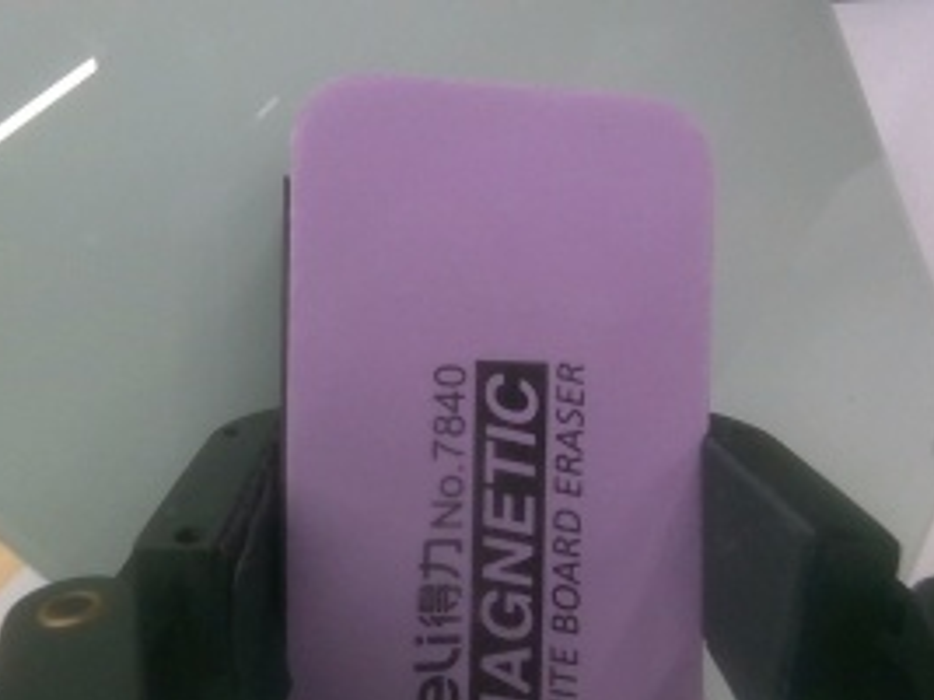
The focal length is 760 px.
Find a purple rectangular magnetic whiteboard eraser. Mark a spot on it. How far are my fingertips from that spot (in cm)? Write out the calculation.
Where the fingertips would meet: at (474, 470), depth: about 11.4 cm
Purple rectangular magnetic whiteboard eraser: at (505, 204), depth: about 8.5 cm
Ahead = object depth - fingertip depth = 8.5 - 11.4 = -2.9 cm
Right of the fingertips: about 0.1 cm
Down from the fingertips: about -3.2 cm
Total distance = sqrt(ahead^2 + right^2 + down^2) = sqrt((-2.9)^2 + 0.1^2 + (-3.2)^2) = 4.3 cm
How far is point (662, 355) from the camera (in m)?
0.089
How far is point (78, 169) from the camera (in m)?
0.096
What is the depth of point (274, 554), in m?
0.083
